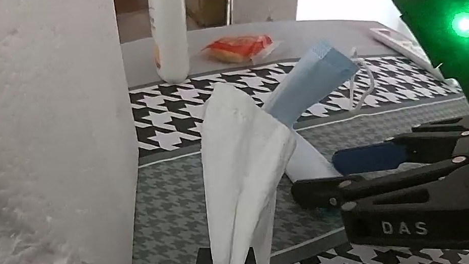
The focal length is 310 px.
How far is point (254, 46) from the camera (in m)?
0.350
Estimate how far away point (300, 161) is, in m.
0.209
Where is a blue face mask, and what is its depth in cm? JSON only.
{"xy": [322, 69], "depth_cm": 20.6}
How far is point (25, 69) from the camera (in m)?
0.065
